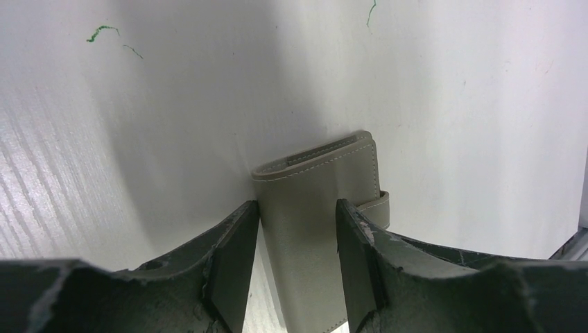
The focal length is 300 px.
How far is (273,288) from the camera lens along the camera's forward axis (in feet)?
0.54

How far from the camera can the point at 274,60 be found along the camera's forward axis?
14.3 centimetres

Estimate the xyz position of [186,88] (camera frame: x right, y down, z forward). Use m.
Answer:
(-0.047, -0.033, 0.125)

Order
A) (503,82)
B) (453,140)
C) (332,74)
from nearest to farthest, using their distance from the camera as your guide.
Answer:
1. (332,74)
2. (453,140)
3. (503,82)

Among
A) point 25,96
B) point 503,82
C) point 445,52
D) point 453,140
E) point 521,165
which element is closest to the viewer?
point 25,96

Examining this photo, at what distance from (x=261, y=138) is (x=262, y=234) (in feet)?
0.16

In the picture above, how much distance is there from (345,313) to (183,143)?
0.13 meters

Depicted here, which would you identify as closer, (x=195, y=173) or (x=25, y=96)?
(x=25, y=96)

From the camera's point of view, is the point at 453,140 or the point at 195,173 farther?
the point at 453,140

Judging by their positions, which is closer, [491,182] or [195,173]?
[195,173]

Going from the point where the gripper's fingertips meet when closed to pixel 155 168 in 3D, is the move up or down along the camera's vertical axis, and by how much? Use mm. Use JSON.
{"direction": "up", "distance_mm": 18}

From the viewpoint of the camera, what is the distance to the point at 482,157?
25.6cm

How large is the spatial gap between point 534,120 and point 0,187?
390 mm

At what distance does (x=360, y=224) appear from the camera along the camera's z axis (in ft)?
0.34

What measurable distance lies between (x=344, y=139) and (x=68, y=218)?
0.13 meters

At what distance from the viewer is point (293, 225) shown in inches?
5.80

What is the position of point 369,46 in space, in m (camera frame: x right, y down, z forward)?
(0.040, -0.069, 0.171)

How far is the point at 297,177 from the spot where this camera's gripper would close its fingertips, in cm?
1.6

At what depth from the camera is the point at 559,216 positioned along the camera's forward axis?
1.230 feet

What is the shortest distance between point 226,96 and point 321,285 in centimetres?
11.0

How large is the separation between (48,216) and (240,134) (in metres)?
0.08

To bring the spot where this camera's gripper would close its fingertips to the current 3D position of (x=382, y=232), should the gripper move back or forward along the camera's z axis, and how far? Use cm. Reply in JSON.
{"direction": "back", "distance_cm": 5.2}

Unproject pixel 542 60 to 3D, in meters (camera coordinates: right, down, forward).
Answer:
(0.230, -0.102, 0.280)

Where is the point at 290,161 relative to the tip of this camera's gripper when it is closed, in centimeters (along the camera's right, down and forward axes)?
(-0.2, -2.2, 0.7)

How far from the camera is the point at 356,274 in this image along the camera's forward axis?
93 mm

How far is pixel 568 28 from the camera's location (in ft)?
0.97

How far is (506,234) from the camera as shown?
30.7 cm
